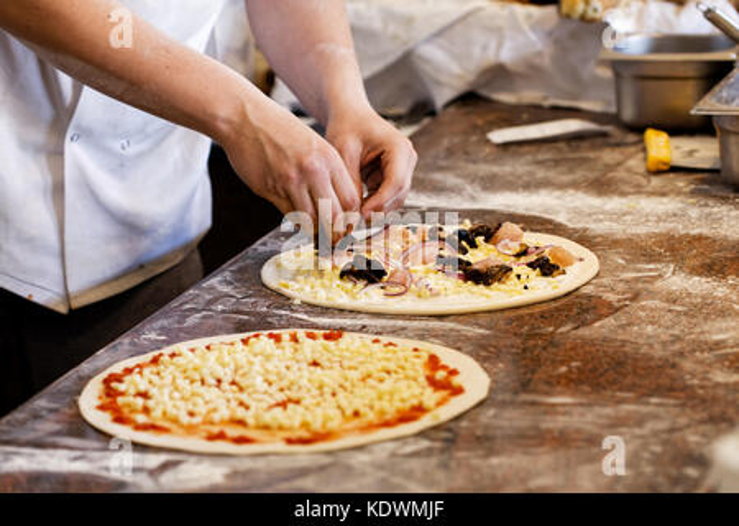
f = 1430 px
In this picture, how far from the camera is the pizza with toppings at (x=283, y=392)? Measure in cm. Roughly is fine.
Roughly 110 centimetres.

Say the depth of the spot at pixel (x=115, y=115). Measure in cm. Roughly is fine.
Its depth is about 138 centimetres.

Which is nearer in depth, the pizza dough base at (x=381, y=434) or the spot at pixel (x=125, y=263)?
The pizza dough base at (x=381, y=434) is closer.

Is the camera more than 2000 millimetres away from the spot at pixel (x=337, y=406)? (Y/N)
N

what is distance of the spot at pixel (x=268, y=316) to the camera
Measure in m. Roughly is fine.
1.27 metres from the camera.

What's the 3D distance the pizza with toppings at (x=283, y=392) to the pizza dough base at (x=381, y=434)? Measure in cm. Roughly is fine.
About 10 centimetres.

